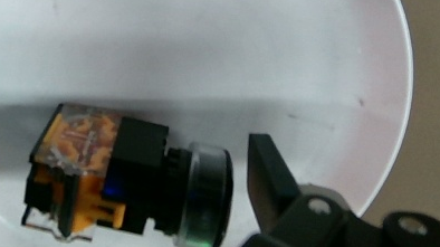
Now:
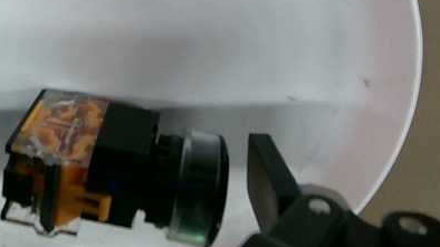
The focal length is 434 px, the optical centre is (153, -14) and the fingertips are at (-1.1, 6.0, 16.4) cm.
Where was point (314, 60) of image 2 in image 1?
[313, 76]
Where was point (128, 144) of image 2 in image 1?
[140, 156]
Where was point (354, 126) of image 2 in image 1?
[352, 133]
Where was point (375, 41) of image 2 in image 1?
[370, 60]
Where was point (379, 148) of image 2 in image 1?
[375, 154]
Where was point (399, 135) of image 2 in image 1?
[393, 143]
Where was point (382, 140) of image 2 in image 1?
[378, 147]
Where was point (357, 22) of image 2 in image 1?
[353, 43]
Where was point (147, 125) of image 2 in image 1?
[158, 139]
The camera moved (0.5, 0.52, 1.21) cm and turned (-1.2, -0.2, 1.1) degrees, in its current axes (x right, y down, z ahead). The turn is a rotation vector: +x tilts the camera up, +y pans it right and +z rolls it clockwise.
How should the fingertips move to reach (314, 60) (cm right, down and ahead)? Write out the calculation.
Same point in image 1: (313, 76)
Lens distortion: small
With the camera's turn undone = (313, 76) rotated by (1.2, 0.2, -1.1) degrees = (316, 64)
Parallax in y = 64 - 60 = 4 px, too small to triangulate
Depth: about 15.8 cm
Right of the camera = (x - centre x) * depth / focal length = (314 - 153) * 15.8 / 434 = 5.9 cm
Down from the camera = (y - centre y) * depth / focal length = (60 - (-14)) * 15.8 / 434 = 2.7 cm
Offset = (right, down, depth) - fingertips = (5.9, 2.7, 15.8) - (-1.1, 6.0, 16.4) = (7.0, -3.3, -0.6) cm
Would the fingertips close on that exact spot? no
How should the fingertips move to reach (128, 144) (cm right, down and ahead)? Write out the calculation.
Same point in image 1: (140, 156)
Lens distortion: small
With the camera's turn undone = (140, 156) rotated by (1.2, 0.2, -1.1) degrees = (145, 146)
Parallax in x = 145 - 128 = 17 px
Pixels from centre = 145 - 153 = -8 px
Depth = (focal length * move right - pixels from centre * move ahead) / parallax = (434 * 0.5 - (-8) * 1.21) / 17 = (217 - (-9.68)) / 17 = 226.68 / 17 = 13.3 cm
Right of the camera = (x - centre x) * depth / focal length = (128 - 153) * 13.3 / 434 = -0.8 cm
Down from the camera = (y - centre y) * depth / focal length = (144 - (-14)) * 13.3 / 434 = 4.8 cm
Offset = (right, down, depth) - fingertips = (-0.8, 4.8, 13.3) - (-1.1, 6.0, 16.4) = (0.3, -1.2, -3.1) cm
Would the fingertips close on that exact spot? maybe
